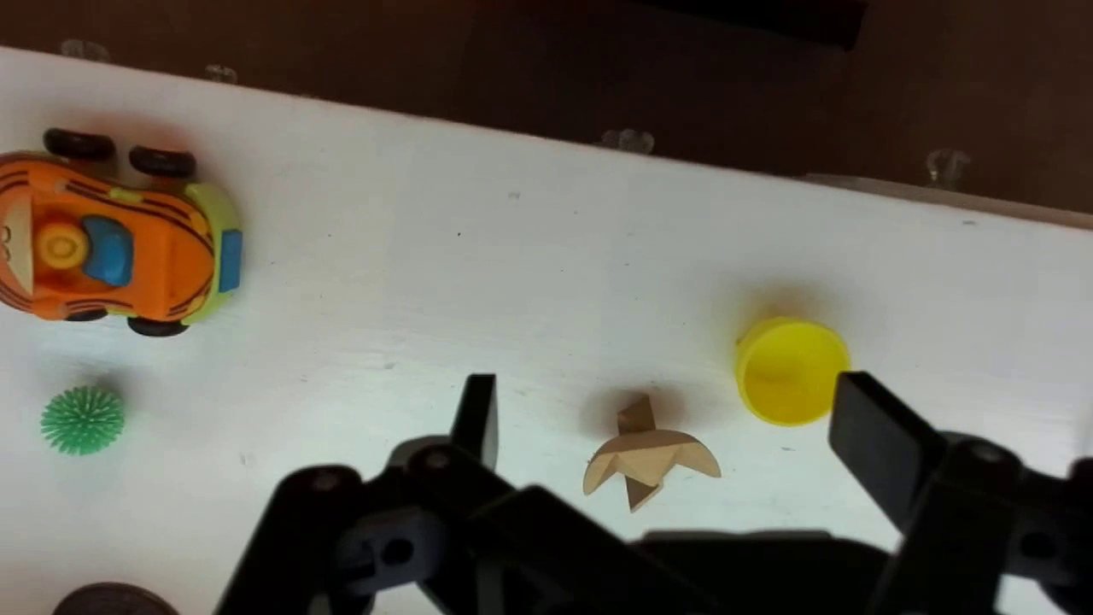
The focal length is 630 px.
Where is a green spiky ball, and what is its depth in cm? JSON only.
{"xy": [84, 421], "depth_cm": 35.1}
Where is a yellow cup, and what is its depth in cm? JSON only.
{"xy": [791, 371], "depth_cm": 34.4}
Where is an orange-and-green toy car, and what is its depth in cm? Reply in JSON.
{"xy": [145, 248], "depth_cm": 29.4}
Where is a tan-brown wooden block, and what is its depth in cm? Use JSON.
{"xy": [637, 417], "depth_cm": 35.7}
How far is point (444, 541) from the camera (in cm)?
11.3
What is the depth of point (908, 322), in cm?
35.5
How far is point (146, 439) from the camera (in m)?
0.386
